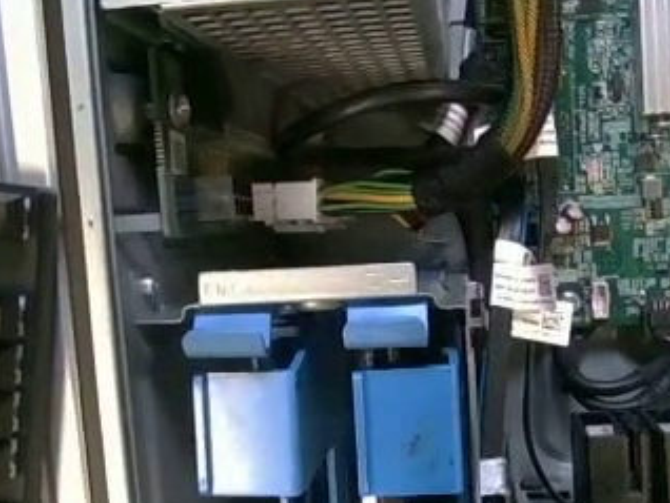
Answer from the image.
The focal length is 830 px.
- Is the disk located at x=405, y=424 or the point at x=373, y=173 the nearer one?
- the disk located at x=405, y=424
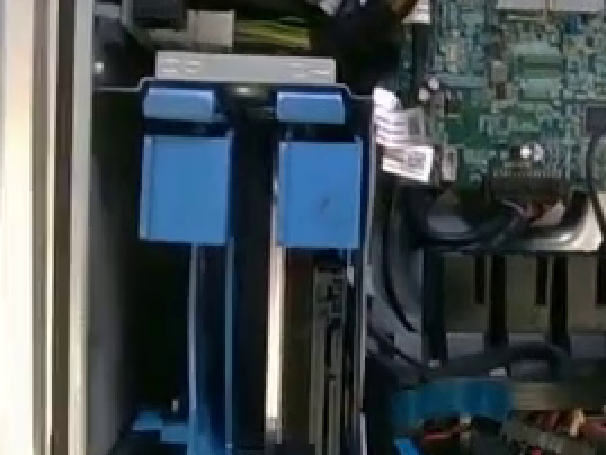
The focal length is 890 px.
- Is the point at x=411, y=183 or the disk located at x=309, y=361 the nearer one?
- the disk located at x=309, y=361
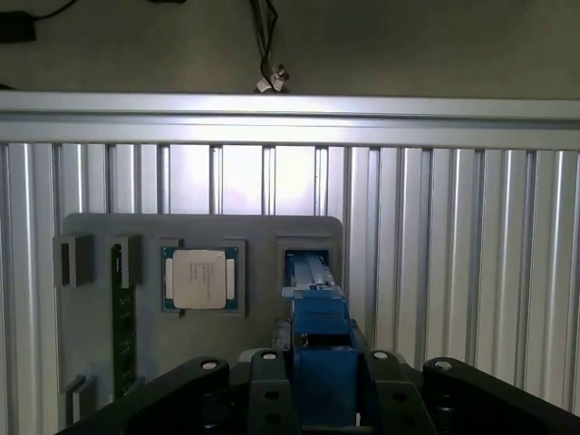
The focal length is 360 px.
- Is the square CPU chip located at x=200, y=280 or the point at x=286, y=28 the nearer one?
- the square CPU chip located at x=200, y=280
